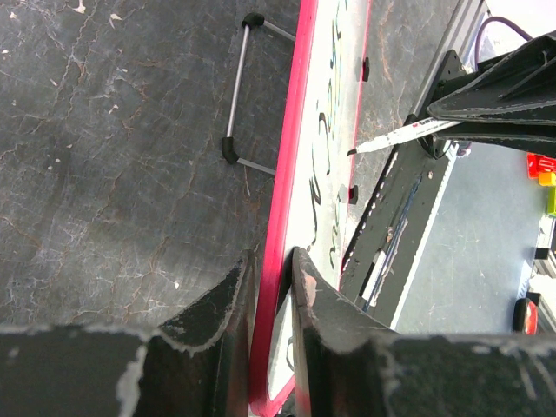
What's the depth of the spot at (216,272) in this frame? Answer in a sentence. The z-distance from the camera to the spot at (216,272) is 13.4 inches.
Is the spot at (158,135) nearer the camera than the spot at (488,171), or is it the reverse? Answer in a sentence. Comparing the spot at (158,135) with the spot at (488,171), the nearer to the camera is the spot at (158,135).
Next: the spot at (238,233) or the spot at (496,138), which is closer to the camera? Answer in a sentence. Between the spot at (238,233) and the spot at (496,138), the lens is nearest to the spot at (496,138).
